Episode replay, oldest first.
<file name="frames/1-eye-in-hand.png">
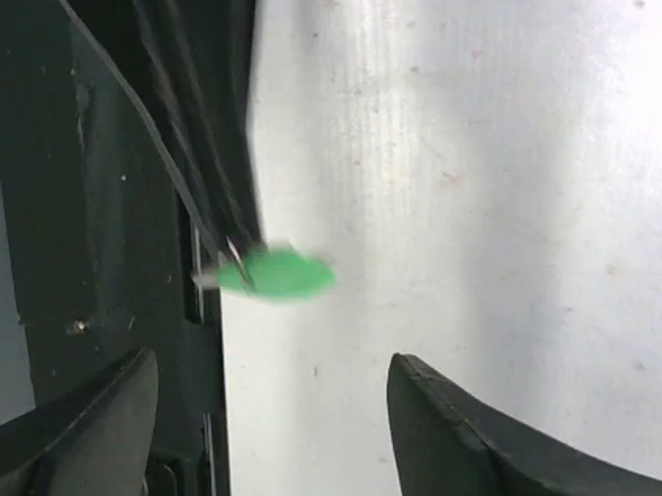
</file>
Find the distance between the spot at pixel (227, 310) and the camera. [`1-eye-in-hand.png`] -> Approx. 338 millimeters.
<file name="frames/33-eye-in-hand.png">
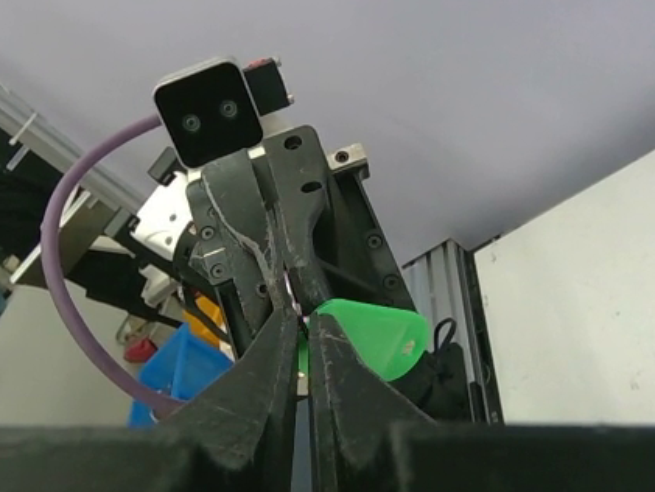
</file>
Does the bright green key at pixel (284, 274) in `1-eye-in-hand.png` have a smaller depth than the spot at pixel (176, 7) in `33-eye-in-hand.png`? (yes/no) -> Yes.
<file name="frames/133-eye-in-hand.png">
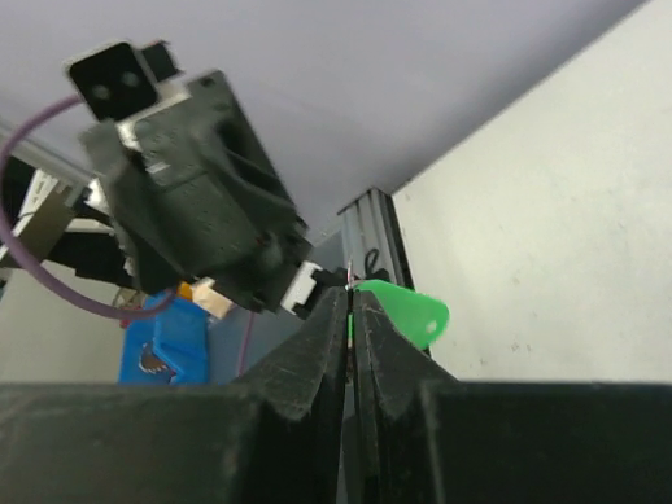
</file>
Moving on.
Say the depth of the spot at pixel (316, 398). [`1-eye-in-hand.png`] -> Approx. 327 millimeters.
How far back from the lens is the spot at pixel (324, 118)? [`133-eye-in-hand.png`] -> Approx. 801 millimeters.
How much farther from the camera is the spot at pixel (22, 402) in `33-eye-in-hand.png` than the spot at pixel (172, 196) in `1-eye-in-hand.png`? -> 2141 millimeters.
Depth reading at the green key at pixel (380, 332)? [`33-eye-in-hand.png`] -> Approx. 205 millimeters.
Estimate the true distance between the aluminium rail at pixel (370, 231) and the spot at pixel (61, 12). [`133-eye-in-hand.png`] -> Approx. 532 millimeters.
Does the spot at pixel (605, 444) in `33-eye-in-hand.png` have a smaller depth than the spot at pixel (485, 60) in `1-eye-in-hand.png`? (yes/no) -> Yes.
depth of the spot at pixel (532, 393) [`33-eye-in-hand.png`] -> Approx. 650 millimeters.
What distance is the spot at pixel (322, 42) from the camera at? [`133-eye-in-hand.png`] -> Approx. 711 millimeters.
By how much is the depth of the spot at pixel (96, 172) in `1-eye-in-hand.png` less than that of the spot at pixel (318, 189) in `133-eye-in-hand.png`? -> 550 millimeters.
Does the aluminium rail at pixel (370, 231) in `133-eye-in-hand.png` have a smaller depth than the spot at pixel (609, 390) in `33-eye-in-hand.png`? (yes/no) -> No.
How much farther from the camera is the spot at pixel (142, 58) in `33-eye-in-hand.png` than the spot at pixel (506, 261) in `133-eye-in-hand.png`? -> 110 millimeters.
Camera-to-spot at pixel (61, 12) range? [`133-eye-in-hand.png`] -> Approx. 658 millimeters.
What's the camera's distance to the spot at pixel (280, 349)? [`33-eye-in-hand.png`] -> Approx. 113 millimeters.
